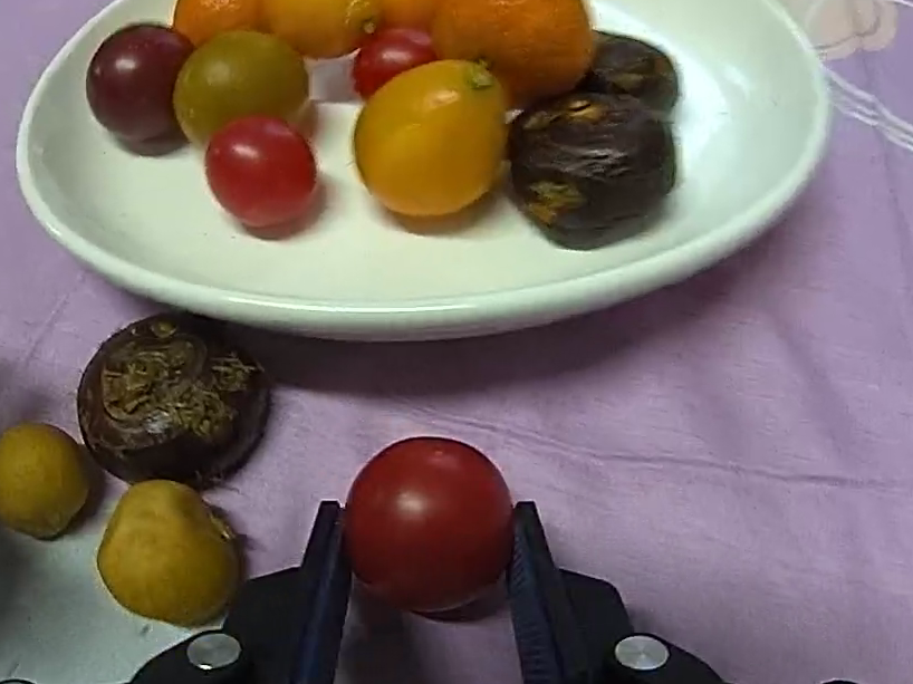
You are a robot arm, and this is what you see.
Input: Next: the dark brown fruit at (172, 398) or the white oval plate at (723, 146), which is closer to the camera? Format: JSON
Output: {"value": "dark brown fruit"}
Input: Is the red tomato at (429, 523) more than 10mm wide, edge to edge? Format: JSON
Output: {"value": true}
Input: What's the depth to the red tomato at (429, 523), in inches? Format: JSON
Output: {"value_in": 4.0}
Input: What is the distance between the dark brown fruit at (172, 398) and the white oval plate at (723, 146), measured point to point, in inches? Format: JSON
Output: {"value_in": 6.5}
